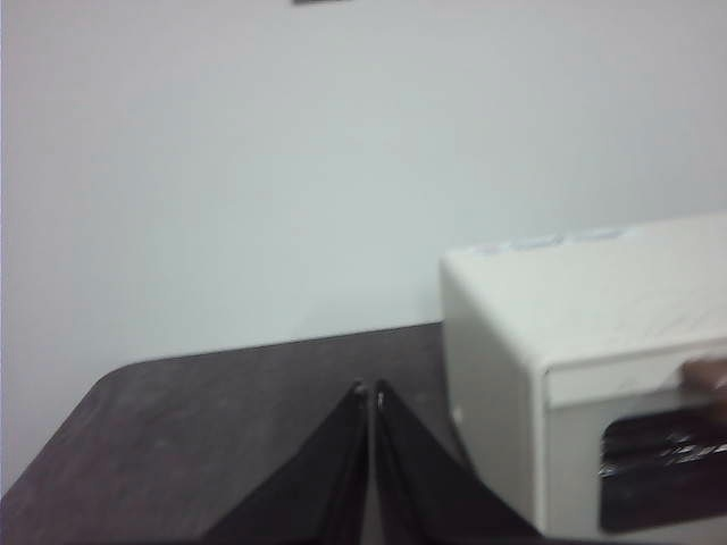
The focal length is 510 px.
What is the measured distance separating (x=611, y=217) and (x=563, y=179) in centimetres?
9.8

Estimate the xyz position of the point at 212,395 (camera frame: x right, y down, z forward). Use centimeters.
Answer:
(-20.4, 15.8, 66.5)

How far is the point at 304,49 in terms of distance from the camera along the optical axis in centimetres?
65.8

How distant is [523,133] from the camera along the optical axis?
28.03 inches

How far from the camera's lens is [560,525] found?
0.310 m

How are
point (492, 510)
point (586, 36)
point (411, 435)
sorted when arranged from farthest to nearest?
1. point (586, 36)
2. point (411, 435)
3. point (492, 510)

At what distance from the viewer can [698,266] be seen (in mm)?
364

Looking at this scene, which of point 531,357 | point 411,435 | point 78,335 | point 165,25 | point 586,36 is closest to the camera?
point 411,435

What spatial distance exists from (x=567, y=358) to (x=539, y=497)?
0.091 m

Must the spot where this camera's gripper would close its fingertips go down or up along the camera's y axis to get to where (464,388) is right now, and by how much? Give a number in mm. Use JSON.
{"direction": "down", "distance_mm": 71}

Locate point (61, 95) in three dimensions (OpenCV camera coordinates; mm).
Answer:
(-390, -223, 651)

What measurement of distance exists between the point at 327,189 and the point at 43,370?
501 mm

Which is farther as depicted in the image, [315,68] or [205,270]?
[205,270]

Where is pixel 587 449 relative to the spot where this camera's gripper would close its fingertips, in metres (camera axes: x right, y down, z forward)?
(0.122, 0.073, 0.161)

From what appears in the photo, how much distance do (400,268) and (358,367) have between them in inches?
6.39

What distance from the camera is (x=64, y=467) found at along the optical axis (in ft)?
1.829

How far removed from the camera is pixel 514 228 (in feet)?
2.483

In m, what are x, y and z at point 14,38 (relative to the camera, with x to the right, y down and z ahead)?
(-0.435, -0.287, 0.625)

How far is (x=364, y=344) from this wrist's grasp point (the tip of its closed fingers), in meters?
0.627

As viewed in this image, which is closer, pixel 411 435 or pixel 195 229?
pixel 411 435

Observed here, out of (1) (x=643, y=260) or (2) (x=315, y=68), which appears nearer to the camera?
(1) (x=643, y=260)

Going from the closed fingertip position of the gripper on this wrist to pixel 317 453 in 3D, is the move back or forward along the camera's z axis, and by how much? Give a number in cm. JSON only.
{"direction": "back", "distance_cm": 4.7}

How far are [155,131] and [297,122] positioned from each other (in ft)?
0.602

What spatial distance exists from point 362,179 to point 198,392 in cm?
36.0

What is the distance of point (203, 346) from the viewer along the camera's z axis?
778mm

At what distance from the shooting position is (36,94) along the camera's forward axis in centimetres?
64.8

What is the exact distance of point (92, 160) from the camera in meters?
0.678
